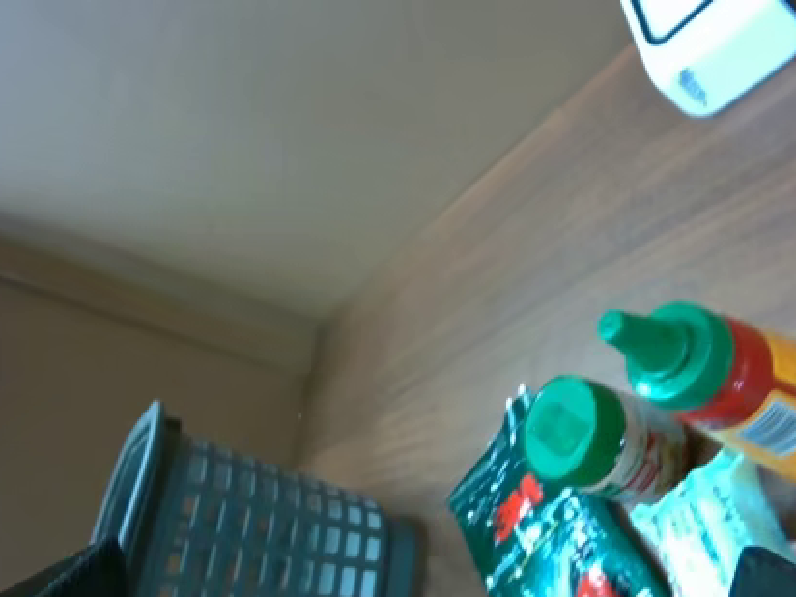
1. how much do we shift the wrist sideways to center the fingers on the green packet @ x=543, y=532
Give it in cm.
8.2 cm right, roughly.
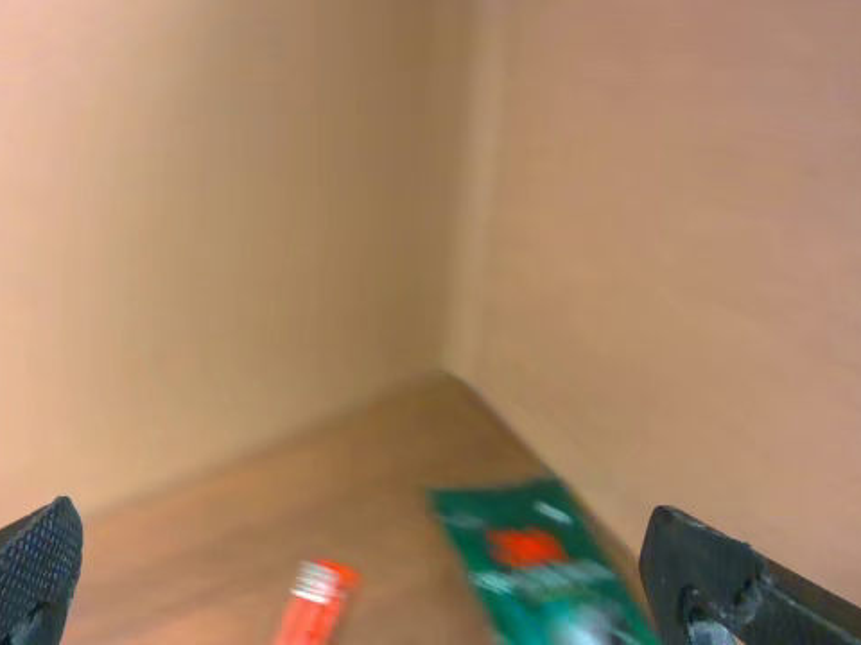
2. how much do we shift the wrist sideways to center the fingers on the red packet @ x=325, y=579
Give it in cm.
3.4 cm left, roughly.
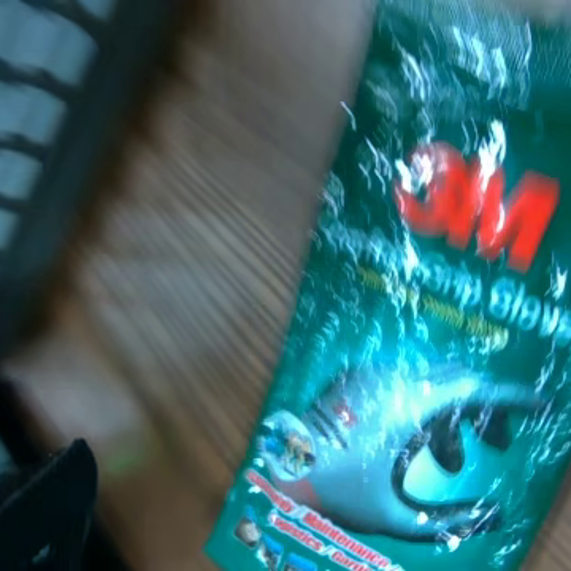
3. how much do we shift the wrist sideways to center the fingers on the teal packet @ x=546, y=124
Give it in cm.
7.2 cm right, roughly.
